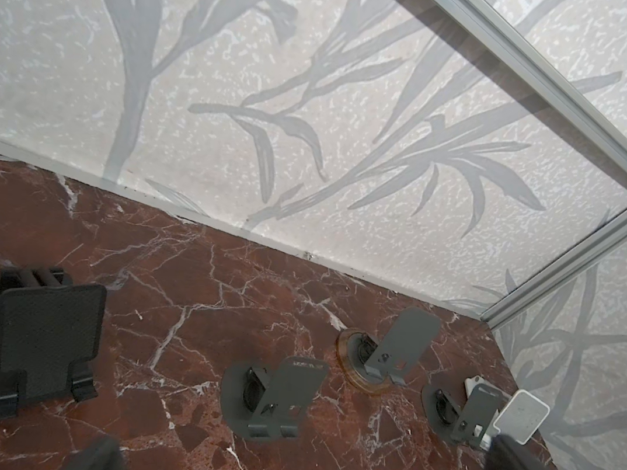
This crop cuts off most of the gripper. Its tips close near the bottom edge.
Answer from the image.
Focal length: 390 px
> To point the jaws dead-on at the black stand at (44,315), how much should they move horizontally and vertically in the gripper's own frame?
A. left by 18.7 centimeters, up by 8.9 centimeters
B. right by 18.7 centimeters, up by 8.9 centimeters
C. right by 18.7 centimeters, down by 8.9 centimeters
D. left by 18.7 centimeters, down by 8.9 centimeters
D
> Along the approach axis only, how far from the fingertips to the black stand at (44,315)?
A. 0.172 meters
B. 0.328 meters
A
